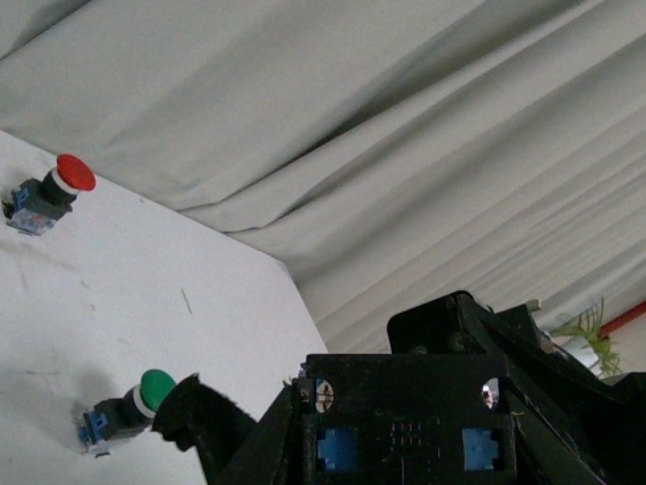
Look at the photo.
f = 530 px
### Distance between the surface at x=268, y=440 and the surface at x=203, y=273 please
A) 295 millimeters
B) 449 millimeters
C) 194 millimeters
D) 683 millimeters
D

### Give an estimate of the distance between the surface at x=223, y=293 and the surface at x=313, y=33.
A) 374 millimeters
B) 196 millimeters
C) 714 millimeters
A

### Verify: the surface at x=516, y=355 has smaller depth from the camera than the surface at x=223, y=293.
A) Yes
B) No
A

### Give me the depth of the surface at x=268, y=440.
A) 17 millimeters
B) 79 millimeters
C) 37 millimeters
B

